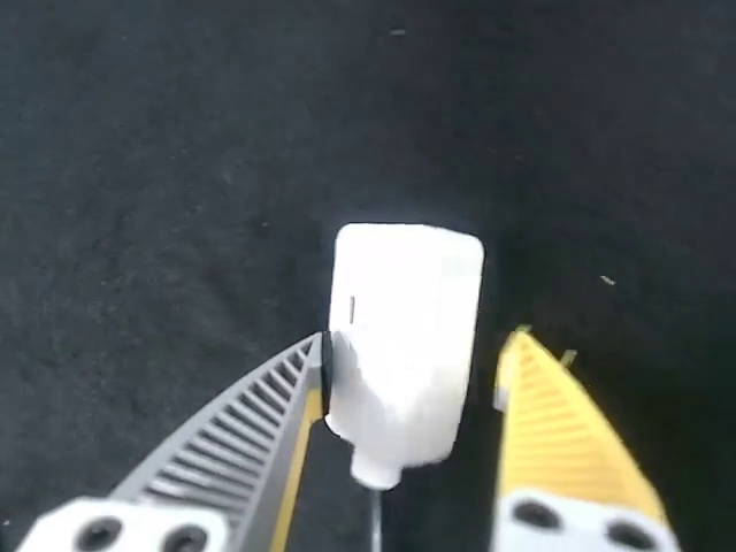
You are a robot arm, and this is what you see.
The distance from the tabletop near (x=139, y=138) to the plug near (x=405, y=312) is 95 mm.
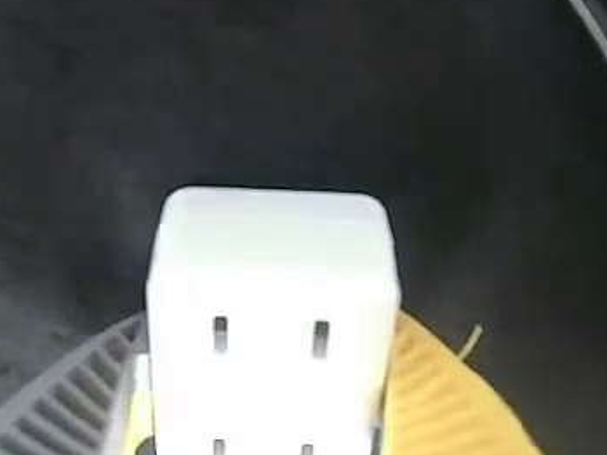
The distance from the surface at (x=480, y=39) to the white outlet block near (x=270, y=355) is 49 mm.
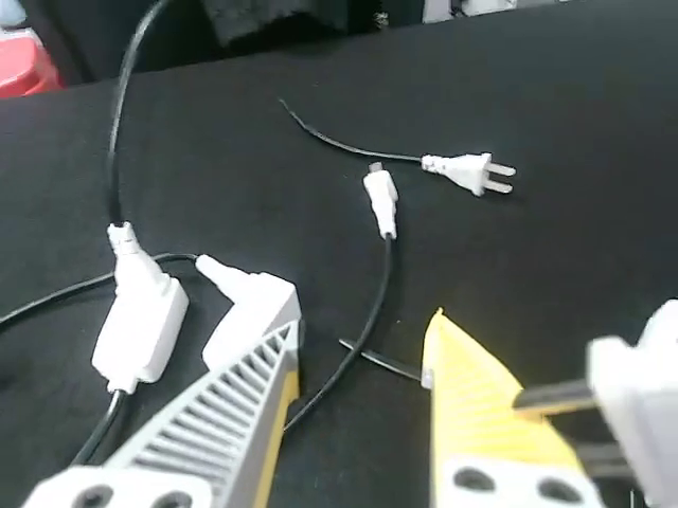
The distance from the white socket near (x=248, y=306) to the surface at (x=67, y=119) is 270 mm.
